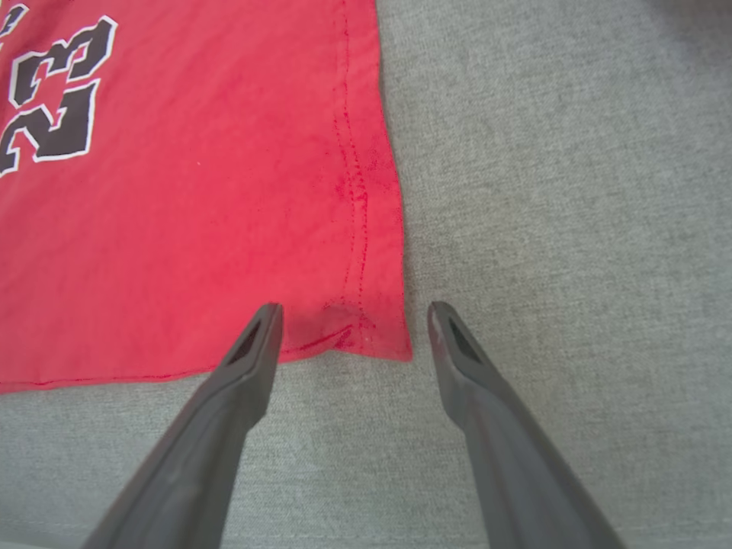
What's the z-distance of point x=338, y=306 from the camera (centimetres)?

12.6 centimetres

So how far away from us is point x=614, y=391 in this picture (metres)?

0.105 metres

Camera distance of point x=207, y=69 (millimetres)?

162 millimetres

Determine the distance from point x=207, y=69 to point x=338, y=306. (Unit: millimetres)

123 millimetres

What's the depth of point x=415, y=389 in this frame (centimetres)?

12.0 centimetres

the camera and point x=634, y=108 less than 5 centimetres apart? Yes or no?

no

